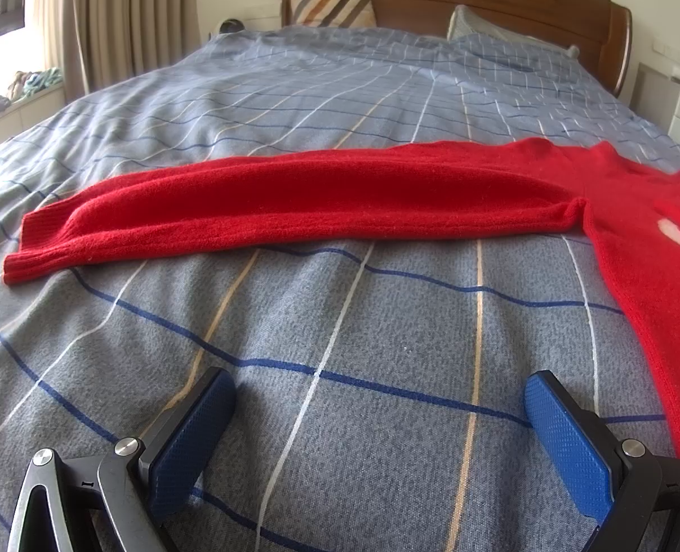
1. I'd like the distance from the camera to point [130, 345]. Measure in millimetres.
102 millimetres
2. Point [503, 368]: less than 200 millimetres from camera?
Yes
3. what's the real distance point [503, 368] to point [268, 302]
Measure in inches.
3.1 inches
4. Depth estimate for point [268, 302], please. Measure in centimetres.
11.7 centimetres
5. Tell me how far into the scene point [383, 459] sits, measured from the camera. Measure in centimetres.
7.5 centimetres
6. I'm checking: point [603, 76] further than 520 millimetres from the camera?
Yes
